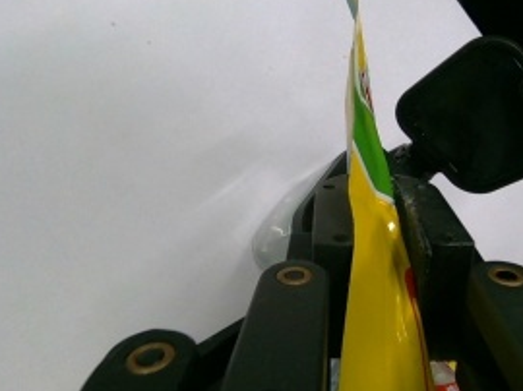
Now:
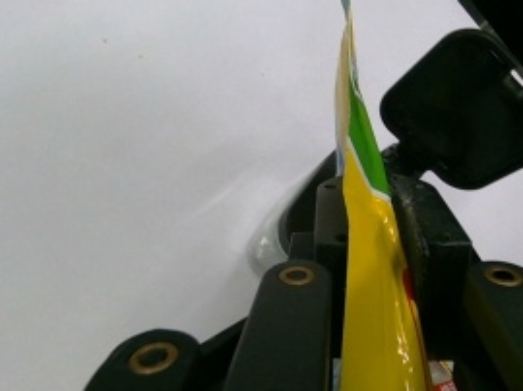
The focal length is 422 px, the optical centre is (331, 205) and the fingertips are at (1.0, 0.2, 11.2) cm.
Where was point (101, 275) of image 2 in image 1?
[105, 266]
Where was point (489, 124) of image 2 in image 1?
[504, 130]
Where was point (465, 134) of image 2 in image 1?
[480, 138]
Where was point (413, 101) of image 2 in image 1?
[430, 103]
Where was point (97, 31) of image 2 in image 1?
[104, 14]
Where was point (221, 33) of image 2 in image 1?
[229, 25]
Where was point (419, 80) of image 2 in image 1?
[439, 83]
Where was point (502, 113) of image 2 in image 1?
[519, 119]
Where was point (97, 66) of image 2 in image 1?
[104, 50]
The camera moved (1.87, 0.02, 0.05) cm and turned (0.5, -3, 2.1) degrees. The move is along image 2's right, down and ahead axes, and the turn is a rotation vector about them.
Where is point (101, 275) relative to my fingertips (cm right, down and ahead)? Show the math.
Match in image 1: (105, 266)
Lens distortion: small
Corrected for the turn = (105, 266) rotated by (-0.5, 3, -2.1) degrees = (135, 276)
Disparity in x = 135 − 101 = 34 px
Pixels from centre = 135 − 331 = -196 px
Depth = (focal length × move right − pixels from centre × move ahead) ÷ disparity = (422 × 1.87 − (-196) × 0.05) ÷ 34 = (789.14 − (-9.8)) ÷ 34 = 798.94 ÷ 34 = 23.5 cm
Right of the camera = (x − centre x) × depth ÷ focal length = (101 − 331) × 23.5 ÷ 422 = -12.8 cm
Down from the camera = (y − centre y) × depth ÷ focal length = (275 − 205) × 23.5 ÷ 422 = 3.9 cm
Offset = (right, down, depth) − fingertips = (-12.8, 3.9, 23.5) − (1.0, 0.2, 11.2) = (-13.8, 3.7, 12.3) cm
Between the fingers? no
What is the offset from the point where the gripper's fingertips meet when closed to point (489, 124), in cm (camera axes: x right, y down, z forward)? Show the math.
Match in image 1: (504, 130)
Lens distortion: small
Corrected for the turn = (504, 130) rotated by (-0.5, 3, -2.1) degrees = (527, 125)
Disparity in x = 527 − 489 = 38 px
Pixels from centre = 527 − 331 = 196 px
Depth = (focal length × move right − pixels from centre × move ahead) ÷ disparity = (422 × 1.87 − 196 × 0.05) ÷ 38 = (789.14 − 9.8) ÷ 38 = 779.34 ÷ 38 = 20.5 cm
Right of the camera = (x − centre x) × depth ÷ focal length = (489 − 331) × 20.5 ÷ 422 = 7.7 cm
Down from the camera = (y − centre y) × depth ÷ focal length = (124 − 205) × 20.5 ÷ 422 = -3.9 cm
Offset = (right, down, depth) − fingertips = (7.7, -3.9, 20.5) − (1.0, 0.2, 11.2) = (6.7, -4.1, 9.3) cm
Between the fingers? no
